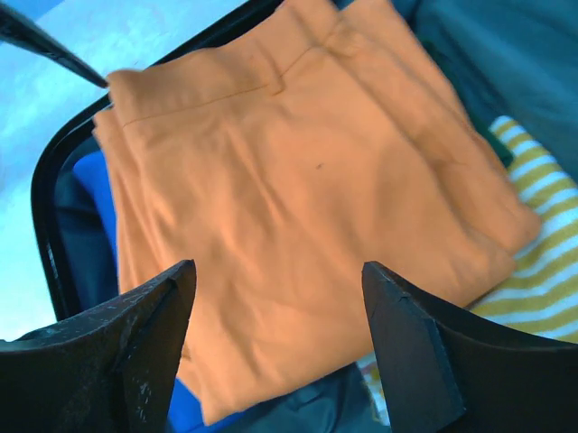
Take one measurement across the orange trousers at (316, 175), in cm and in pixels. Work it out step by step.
Actual size ≈ 28.7 cm
Edges: (119, 274), (459, 104)
Size in the image = √((459 - 119)² + (274 - 104)²) = 380 px
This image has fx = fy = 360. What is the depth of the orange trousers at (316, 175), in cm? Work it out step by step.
Depth = focal length · actual size / size in the image = 360 · 28.7 / 380 = 27.2 cm
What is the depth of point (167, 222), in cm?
27.6
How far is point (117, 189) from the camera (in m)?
0.293
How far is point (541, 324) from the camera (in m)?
0.232
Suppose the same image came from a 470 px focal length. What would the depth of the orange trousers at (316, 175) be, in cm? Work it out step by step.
Depth = focal length · actual size / size in the image = 470 · 28.7 / 380 = 35.5 cm
